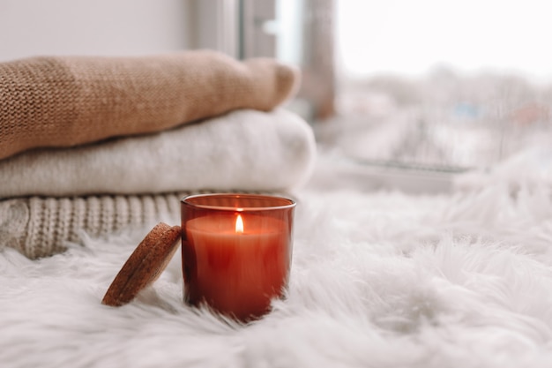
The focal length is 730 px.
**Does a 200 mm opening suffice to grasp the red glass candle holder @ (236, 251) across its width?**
Yes

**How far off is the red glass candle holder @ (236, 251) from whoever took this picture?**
It's roughly 51.2 cm from the lens.

